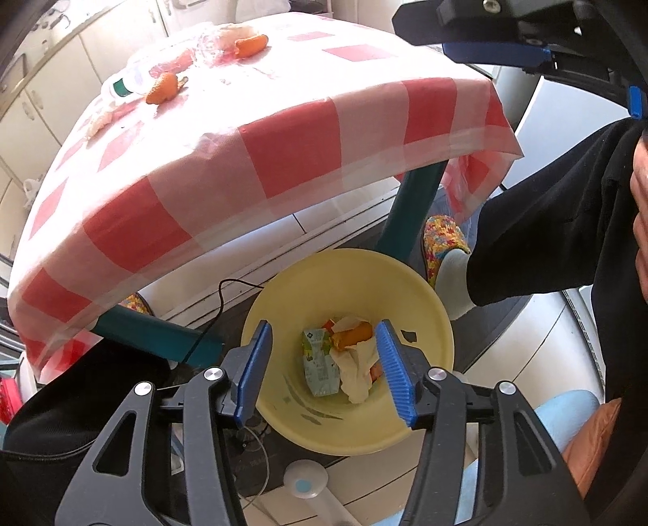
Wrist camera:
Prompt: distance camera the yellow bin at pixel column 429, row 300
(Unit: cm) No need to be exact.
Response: 25 centimeters

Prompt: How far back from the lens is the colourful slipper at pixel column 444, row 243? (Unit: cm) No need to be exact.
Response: 46 centimeters

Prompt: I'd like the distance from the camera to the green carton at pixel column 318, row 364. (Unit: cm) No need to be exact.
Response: 41 centimeters

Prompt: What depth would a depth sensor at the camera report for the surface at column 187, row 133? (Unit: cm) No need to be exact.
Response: 12 centimeters

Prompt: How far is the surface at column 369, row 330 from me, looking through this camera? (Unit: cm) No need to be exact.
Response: 43 centimeters

